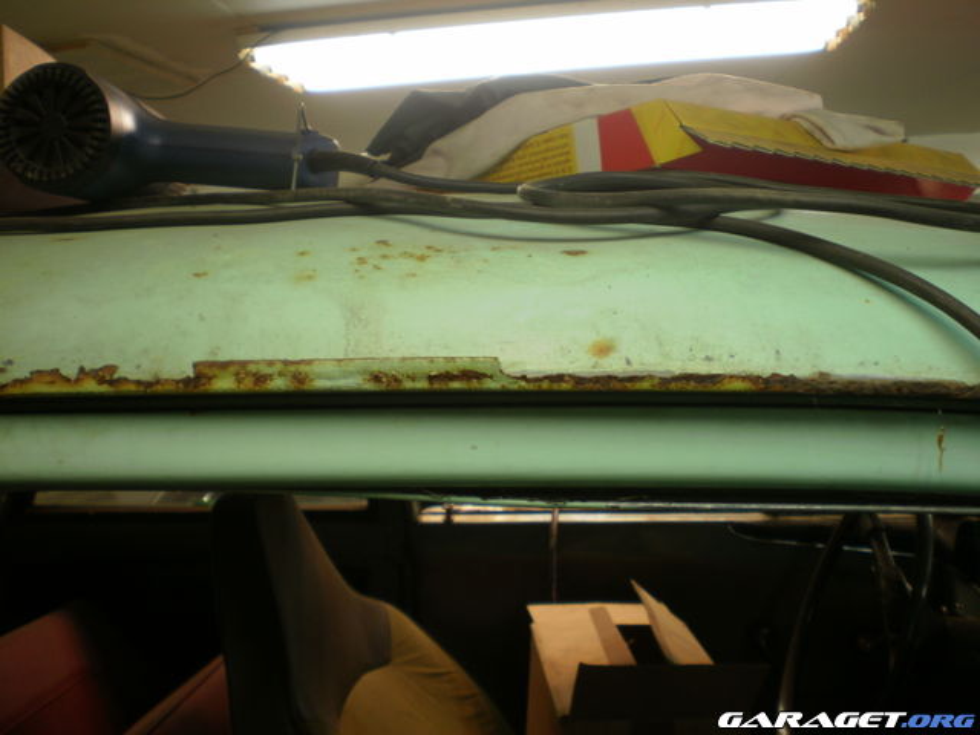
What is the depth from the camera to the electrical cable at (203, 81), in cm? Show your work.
Edges: (136, 98), (273, 35)
Actual size across the view ~ 28.8 cm
Size in the image = sqrt((273 - 136)**2 + (98 - 35)**2) = 151 px
Focal length ~ 1020 px
Depth = focal length * actual size / size in the image = 1020 * 28.8 / 151 = 194.5 cm
